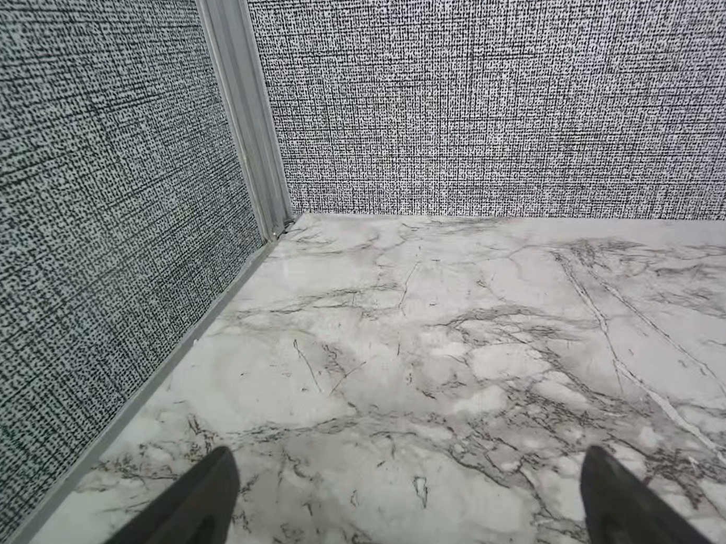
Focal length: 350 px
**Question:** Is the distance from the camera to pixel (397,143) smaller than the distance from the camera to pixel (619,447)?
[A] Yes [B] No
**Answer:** [B]

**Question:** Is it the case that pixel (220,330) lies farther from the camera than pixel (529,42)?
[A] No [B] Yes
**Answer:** [A]

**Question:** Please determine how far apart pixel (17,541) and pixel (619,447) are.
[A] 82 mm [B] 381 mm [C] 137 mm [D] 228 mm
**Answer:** [B]

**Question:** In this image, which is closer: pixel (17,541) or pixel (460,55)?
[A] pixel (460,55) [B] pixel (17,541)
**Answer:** [B]

